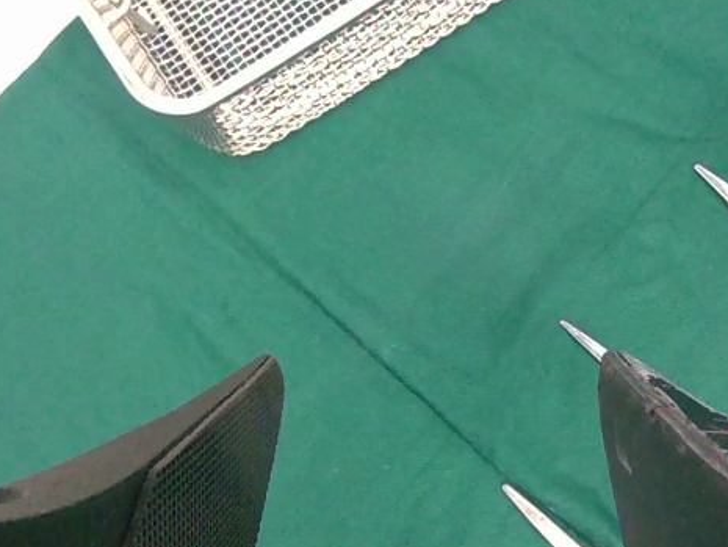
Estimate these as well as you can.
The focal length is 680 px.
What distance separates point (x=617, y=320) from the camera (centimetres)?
28.7 cm
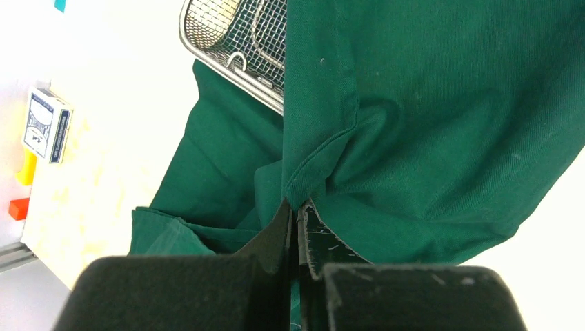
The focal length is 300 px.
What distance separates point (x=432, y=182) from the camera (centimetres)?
19.8 cm
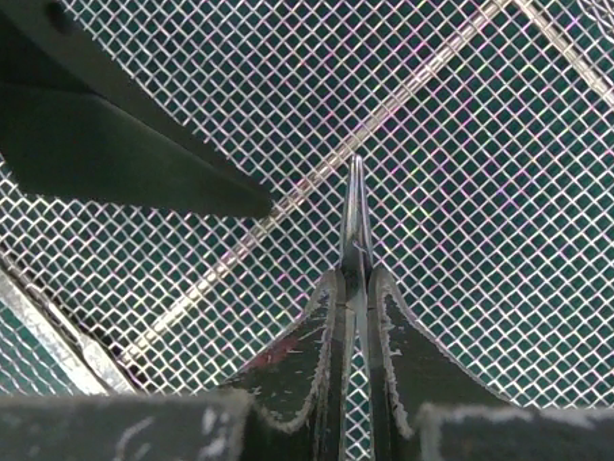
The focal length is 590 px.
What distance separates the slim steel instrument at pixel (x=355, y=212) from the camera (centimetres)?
13.4 cm
